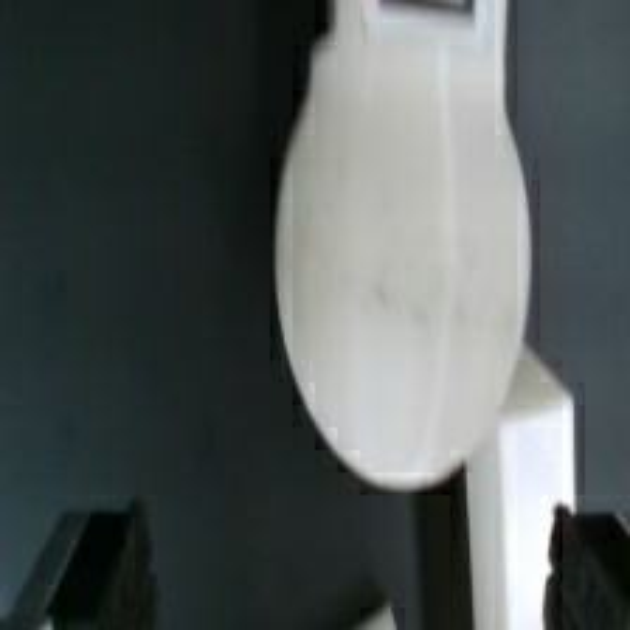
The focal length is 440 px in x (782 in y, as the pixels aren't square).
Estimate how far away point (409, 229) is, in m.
0.083
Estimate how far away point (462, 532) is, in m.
0.156
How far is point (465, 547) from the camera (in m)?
0.154
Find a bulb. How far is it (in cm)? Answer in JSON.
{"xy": [403, 229], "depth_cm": 8.3}
